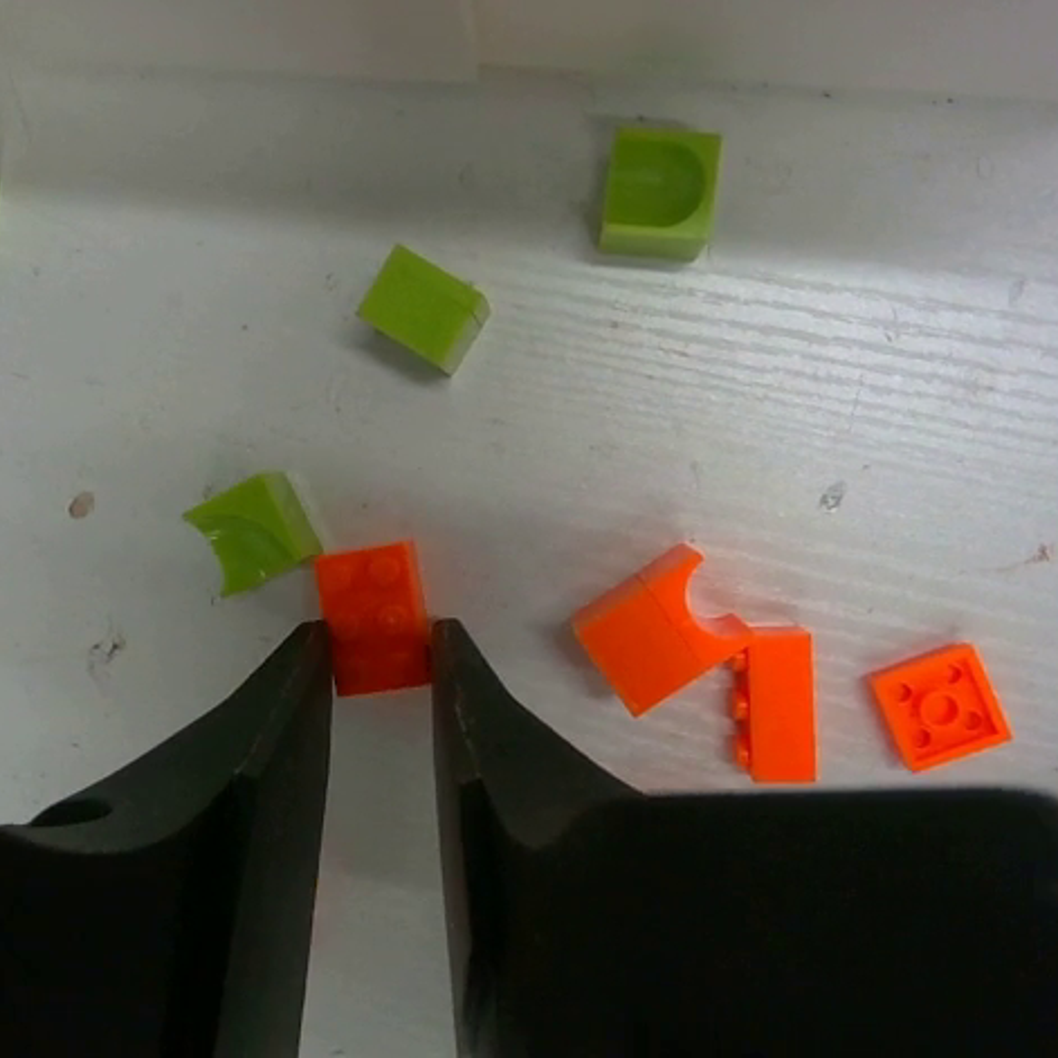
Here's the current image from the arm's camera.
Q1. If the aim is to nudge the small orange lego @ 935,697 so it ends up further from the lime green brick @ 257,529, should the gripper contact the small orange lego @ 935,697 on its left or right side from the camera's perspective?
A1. left

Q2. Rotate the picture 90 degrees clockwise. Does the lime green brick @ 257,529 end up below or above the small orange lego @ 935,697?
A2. above

